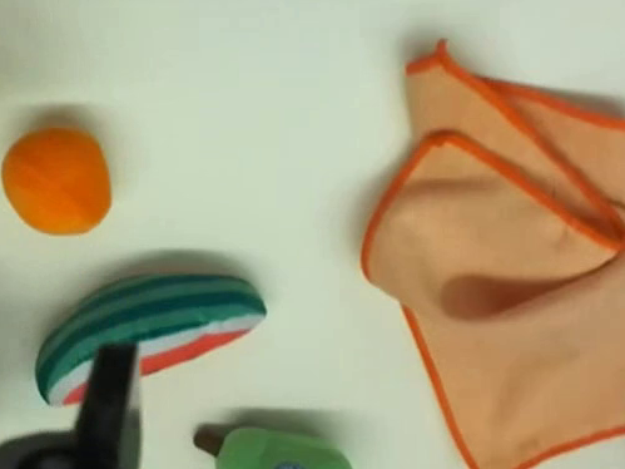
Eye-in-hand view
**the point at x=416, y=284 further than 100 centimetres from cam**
no

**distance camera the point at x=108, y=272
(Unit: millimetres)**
506 millimetres

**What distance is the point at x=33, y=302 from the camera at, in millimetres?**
510 millimetres

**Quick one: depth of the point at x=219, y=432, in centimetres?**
55.9 centimetres

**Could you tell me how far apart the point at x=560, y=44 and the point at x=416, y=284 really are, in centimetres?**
13.9 centimetres

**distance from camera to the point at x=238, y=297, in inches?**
19.3 inches

